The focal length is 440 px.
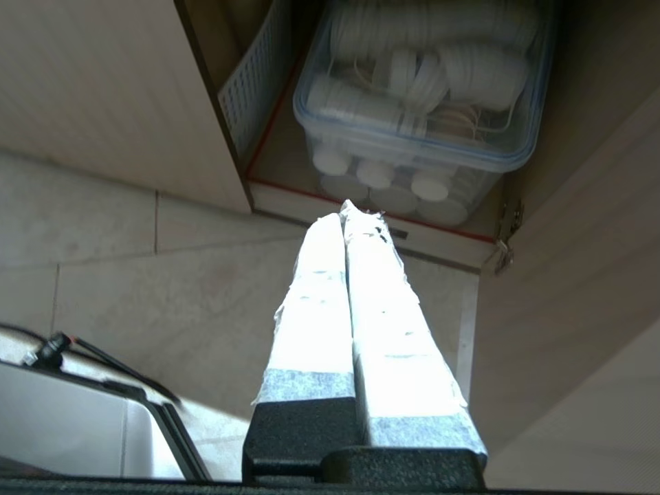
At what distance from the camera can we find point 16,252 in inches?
31.40

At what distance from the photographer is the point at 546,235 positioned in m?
0.491

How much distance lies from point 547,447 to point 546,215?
0.240 m

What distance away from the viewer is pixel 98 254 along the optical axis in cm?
79.8

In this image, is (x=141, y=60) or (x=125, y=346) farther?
(x=125, y=346)

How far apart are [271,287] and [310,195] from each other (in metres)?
0.179

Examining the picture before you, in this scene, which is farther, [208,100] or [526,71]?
[526,71]

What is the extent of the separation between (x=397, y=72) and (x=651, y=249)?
377mm

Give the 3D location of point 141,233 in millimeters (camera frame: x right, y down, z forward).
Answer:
(-357, -27, 815)

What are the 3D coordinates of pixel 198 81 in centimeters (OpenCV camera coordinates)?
(-13.8, -17.4, 45.4)

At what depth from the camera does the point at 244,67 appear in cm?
61.7

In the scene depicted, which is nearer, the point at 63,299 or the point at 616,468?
the point at 616,468

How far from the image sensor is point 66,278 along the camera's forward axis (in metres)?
0.780

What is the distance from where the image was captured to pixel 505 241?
617 millimetres

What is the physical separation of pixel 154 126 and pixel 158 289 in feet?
1.041

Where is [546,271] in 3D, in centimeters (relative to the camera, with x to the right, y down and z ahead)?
(22.6, 2.6, 47.4)

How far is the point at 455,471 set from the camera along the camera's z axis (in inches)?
2.59

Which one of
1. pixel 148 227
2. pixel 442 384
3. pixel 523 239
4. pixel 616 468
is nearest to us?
pixel 442 384

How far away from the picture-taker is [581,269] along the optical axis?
40.0 cm

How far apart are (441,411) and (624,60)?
46.0 cm

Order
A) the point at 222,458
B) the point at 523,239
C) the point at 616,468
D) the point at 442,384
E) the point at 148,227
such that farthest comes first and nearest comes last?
the point at 148,227, the point at 222,458, the point at 523,239, the point at 616,468, the point at 442,384

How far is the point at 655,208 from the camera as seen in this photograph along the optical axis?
12.29 inches

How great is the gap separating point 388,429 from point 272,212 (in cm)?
77.9
